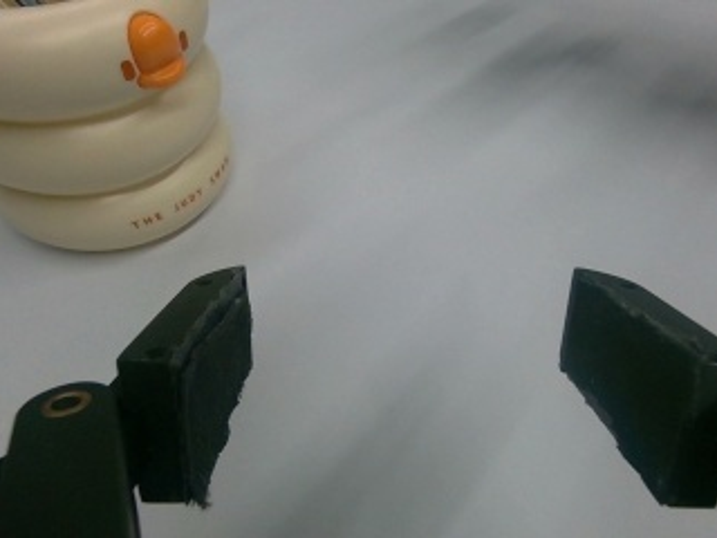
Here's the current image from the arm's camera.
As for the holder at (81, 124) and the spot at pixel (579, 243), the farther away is the spot at pixel (579, 243).
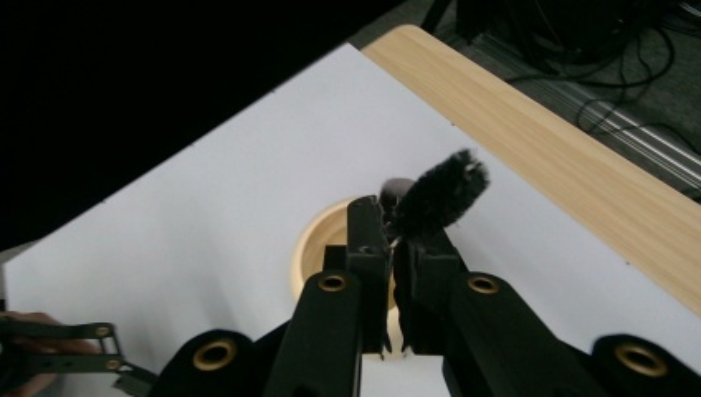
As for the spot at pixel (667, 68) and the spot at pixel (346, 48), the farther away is the spot at pixel (667, 68).
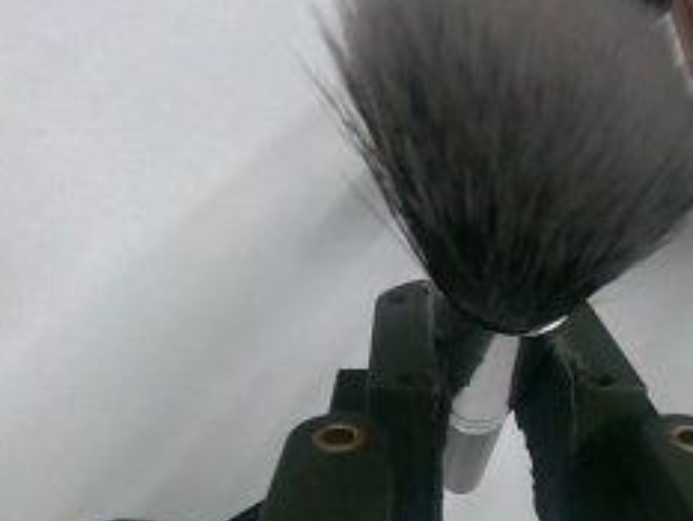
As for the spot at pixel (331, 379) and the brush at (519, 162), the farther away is the spot at pixel (331, 379).
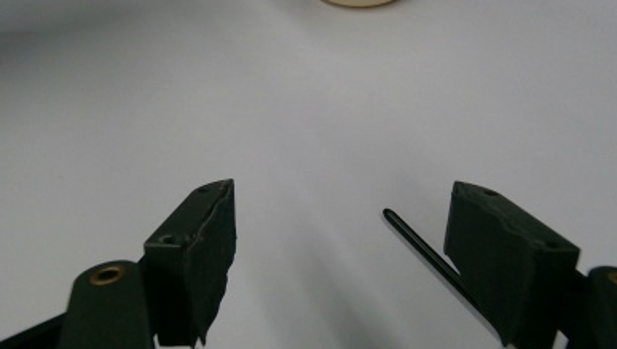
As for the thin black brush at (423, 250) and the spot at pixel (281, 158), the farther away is the spot at pixel (281, 158).
